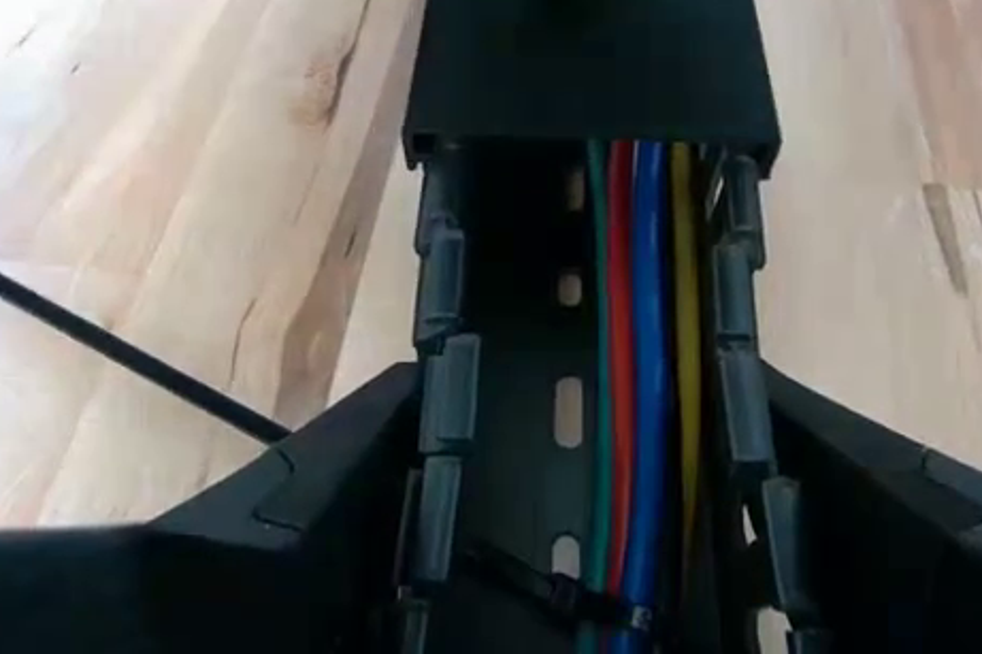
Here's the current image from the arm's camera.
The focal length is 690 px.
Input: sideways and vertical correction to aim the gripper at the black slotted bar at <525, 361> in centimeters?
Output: 0.9 cm to the left, 0.9 cm up
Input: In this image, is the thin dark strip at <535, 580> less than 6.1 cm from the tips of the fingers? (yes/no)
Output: Yes
